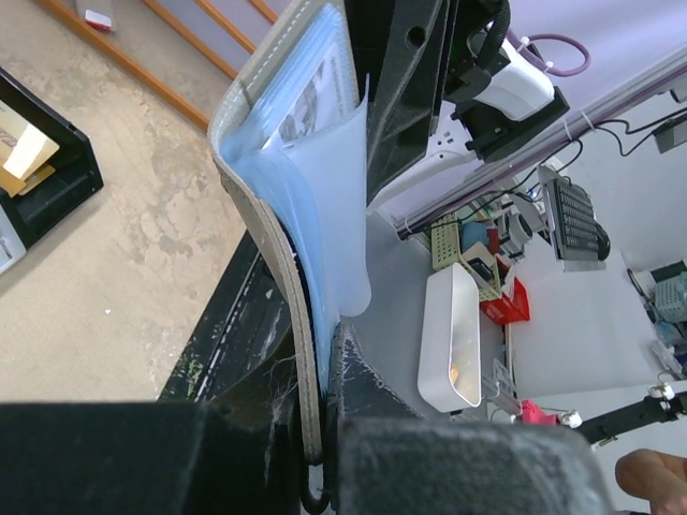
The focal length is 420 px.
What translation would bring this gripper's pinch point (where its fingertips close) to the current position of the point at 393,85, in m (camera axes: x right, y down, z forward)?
(0.028, -0.102, 0.033)

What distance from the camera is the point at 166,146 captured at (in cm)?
62.4

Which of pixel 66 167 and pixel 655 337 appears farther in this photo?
pixel 655 337

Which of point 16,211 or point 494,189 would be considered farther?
point 494,189

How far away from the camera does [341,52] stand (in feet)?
0.424

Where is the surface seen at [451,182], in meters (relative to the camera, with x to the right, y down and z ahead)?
(0.230, -0.175, 0.936)

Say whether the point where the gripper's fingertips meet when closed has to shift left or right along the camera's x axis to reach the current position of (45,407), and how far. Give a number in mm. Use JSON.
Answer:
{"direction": "left", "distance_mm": 16}

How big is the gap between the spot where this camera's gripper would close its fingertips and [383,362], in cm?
64.6

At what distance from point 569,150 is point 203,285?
0.743 meters

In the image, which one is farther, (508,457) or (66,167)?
(66,167)

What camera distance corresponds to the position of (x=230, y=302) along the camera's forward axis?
23.33 inches

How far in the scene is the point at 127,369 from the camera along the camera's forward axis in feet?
1.497

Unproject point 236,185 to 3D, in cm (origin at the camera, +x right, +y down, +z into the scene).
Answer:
(-2.7, -1.8, 10.0)

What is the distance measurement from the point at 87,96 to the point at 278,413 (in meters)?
0.648

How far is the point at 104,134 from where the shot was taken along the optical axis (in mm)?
556

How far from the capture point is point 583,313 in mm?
2913

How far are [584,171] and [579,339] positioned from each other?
1134 mm

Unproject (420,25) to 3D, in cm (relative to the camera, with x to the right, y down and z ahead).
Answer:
(3.1, -10.2, 17.8)

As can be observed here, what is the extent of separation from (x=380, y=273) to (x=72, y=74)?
617 millimetres

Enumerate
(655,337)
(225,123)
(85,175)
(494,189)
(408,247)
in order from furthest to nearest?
(655,337), (408,247), (494,189), (85,175), (225,123)

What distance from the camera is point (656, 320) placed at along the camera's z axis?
2.648 meters

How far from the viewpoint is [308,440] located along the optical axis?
0.272ft

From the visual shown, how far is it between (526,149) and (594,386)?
2331 mm

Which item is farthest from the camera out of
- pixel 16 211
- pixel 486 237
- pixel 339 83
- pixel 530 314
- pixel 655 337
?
pixel 530 314

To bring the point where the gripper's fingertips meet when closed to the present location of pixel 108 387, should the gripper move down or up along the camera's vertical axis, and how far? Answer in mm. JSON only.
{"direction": "down", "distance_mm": 109}

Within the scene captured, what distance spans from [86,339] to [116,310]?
4.6 cm

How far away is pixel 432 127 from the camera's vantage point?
23.1 cm
